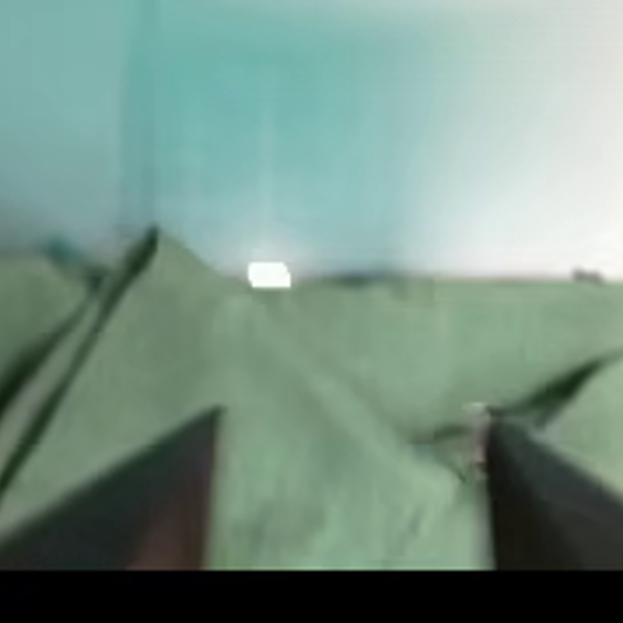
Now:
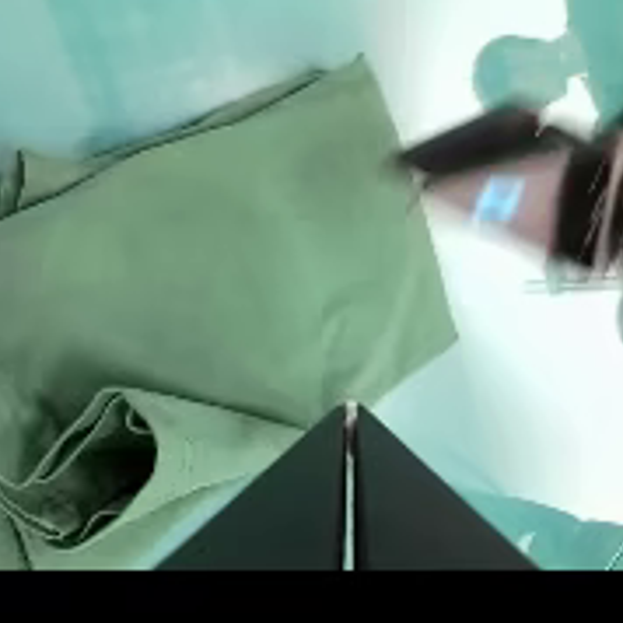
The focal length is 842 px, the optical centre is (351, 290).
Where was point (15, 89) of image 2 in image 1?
[184, 158]
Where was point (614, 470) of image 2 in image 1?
out of view
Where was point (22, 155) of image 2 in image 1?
[166, 240]
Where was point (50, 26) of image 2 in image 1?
[246, 102]
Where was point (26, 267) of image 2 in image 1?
[118, 384]
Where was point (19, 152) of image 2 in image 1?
[162, 234]
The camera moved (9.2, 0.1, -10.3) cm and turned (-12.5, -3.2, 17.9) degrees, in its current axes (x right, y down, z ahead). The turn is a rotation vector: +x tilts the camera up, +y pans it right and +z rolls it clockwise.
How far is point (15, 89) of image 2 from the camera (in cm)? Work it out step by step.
Same point in image 1: (184, 158)
Lens distortion: small
Without the rotation = (184, 158) rotated by (12.5, 3.2, -17.9) degrees = (161, 20)
Disparity in x = 161 - 15 = 146 px
Pixels from centre = 161 - 351 = -190 px
Depth = (focal length * move right - pixels from centre * move ahead) / disparity = (842 * 9.2 - (-190) * (-10.3)) / 146 = (7746.4 - 1957) / 146 = 5789.4 / 146 = 39.7 cm
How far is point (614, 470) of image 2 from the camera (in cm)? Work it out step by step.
Same point in image 1: out of view, so can't triangulate
Estimated depth ≈ 73.6 cm
